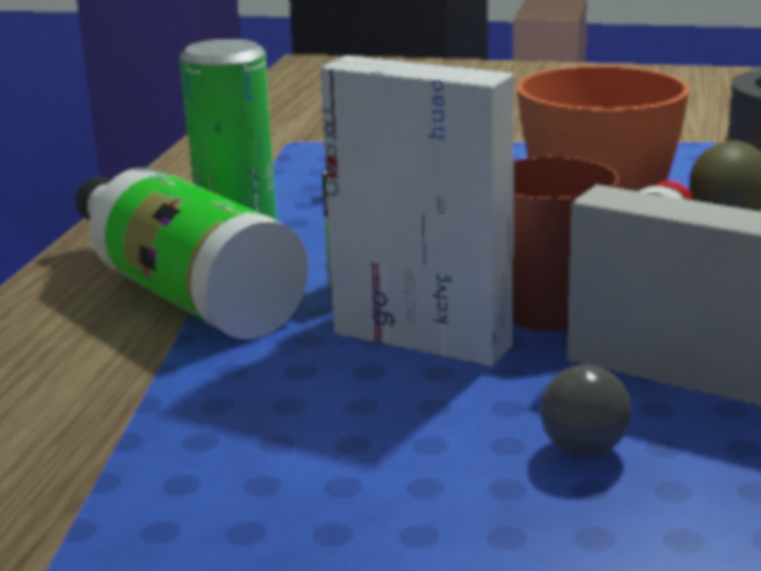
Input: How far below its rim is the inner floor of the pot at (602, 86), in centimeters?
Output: 7.8
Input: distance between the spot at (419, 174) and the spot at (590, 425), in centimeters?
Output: 16.8
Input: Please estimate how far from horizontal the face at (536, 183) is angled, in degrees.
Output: 85
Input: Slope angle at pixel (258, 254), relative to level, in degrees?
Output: 90
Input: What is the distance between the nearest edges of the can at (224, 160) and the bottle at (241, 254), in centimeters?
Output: 0.8
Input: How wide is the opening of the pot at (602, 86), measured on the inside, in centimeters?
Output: 11.3
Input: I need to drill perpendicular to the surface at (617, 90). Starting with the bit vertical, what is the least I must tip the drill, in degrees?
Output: 83
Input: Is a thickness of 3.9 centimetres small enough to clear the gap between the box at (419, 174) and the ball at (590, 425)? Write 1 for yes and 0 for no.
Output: 1
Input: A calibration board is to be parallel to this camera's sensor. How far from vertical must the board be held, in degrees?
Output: 24
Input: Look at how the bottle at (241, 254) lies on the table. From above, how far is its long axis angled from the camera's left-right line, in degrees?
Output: 51
